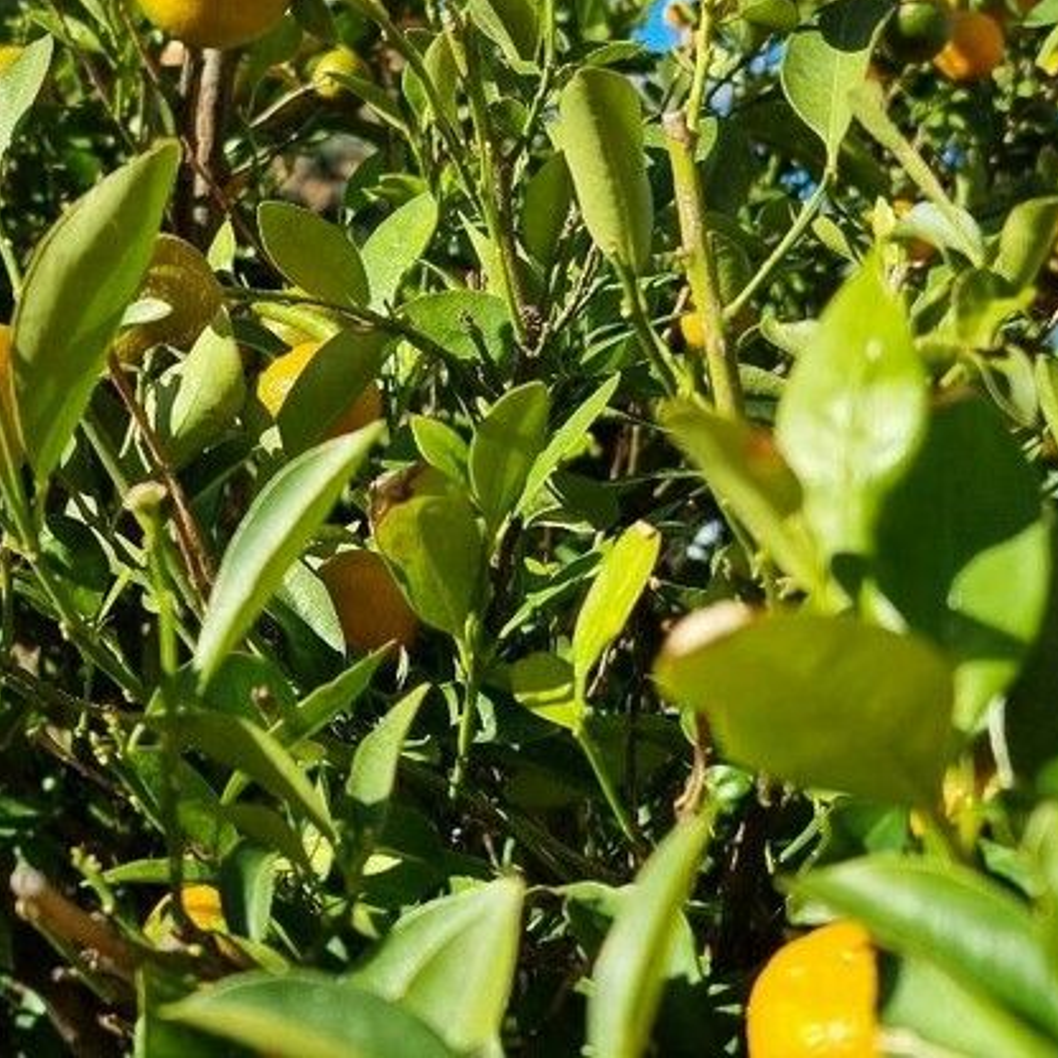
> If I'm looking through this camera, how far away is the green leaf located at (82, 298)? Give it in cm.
45.3 cm
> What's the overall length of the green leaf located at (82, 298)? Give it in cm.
5.5 cm
